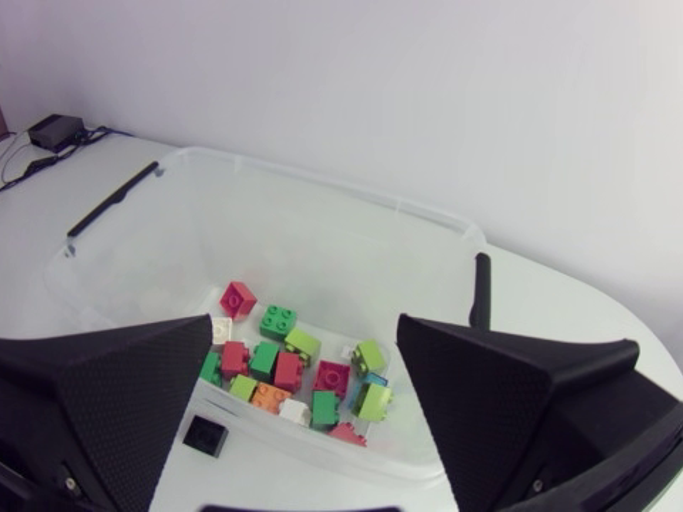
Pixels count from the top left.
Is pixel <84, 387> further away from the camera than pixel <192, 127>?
nope
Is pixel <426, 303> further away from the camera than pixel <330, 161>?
nope
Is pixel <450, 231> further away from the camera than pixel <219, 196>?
nope
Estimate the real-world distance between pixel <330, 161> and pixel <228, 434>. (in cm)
43.0cm
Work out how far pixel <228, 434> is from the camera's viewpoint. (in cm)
26.2cm
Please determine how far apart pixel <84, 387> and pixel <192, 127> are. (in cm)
65.6cm
